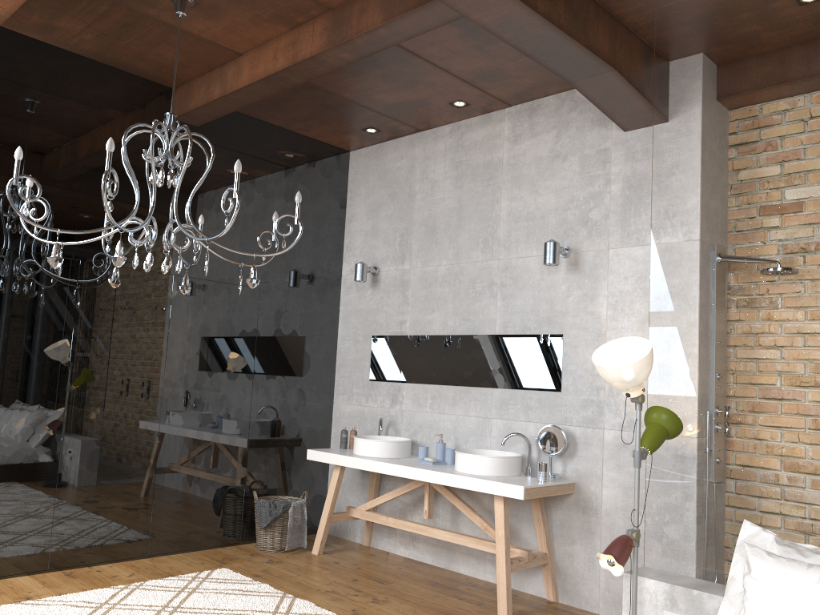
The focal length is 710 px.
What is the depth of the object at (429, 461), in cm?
494.3
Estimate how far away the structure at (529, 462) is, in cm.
463.3
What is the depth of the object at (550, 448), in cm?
450.1
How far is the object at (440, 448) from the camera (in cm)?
507.2
